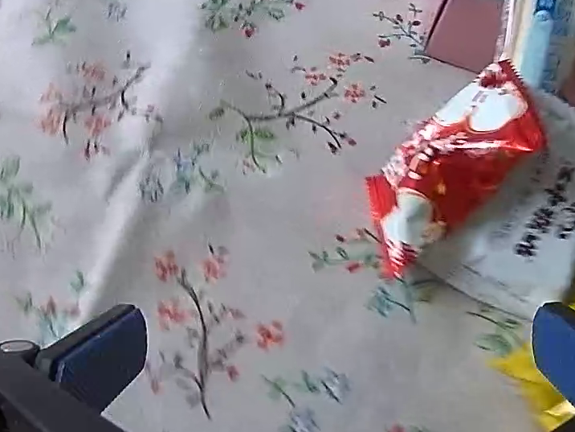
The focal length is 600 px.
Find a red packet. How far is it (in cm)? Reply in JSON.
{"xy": [457, 158], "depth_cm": 19.5}
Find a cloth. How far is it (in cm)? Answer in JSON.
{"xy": [140, 85], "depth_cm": 23.5}
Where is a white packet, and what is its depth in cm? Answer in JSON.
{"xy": [515, 256], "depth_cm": 20.7}
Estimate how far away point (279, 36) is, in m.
0.267
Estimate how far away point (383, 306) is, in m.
0.207
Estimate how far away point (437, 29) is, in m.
0.264
